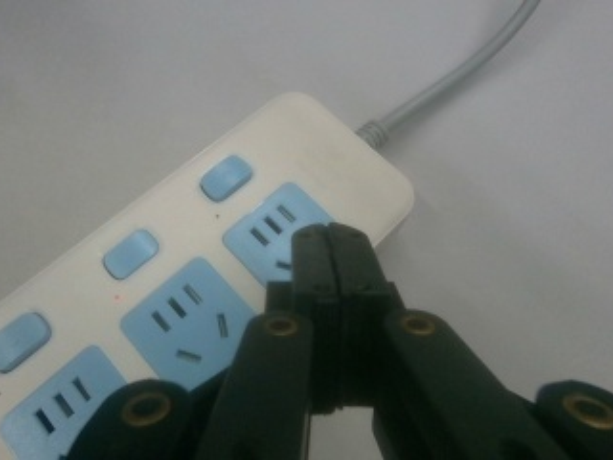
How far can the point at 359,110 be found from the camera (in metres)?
0.203

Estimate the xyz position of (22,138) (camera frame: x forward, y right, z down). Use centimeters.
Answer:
(18.2, -12.9, -4.1)

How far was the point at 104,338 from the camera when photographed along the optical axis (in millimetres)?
127

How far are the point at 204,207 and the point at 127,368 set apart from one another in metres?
0.058

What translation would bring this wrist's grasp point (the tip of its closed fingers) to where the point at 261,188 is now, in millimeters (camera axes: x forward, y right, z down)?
(38, -20, -21)

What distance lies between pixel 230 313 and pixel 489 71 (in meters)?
0.181

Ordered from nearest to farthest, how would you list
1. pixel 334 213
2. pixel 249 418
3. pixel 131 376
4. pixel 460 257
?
pixel 249 418 < pixel 131 376 < pixel 334 213 < pixel 460 257

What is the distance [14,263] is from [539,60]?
269 mm

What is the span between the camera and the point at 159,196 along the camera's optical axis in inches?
5.76

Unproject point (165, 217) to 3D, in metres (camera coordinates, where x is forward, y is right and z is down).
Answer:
(0.144, -0.049, -0.004)

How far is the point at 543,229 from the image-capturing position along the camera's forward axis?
0.616 ft

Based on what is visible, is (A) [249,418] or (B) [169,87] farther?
(B) [169,87]

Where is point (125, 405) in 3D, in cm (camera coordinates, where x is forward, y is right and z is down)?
(5.5, -2.5, 2.4)

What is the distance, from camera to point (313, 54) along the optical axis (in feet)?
0.697

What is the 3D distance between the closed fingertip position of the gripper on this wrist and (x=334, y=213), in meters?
0.039

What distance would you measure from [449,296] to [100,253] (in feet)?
0.439

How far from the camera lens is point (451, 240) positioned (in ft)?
0.597

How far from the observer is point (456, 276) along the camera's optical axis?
176mm

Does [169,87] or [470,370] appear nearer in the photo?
[470,370]

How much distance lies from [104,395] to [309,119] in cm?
11.9

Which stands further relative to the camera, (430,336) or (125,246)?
(125,246)

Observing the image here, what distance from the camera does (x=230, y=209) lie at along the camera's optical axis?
146 millimetres

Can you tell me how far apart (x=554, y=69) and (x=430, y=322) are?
20.9 cm

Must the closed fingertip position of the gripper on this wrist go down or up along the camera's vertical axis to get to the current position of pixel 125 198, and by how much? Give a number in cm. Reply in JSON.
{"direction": "up", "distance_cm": 2.0}

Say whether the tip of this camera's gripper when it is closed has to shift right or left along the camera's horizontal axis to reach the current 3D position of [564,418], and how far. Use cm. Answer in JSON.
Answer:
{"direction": "right", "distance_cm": 2.9}

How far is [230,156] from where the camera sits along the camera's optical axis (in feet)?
0.500

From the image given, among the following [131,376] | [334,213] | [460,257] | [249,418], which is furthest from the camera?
[460,257]
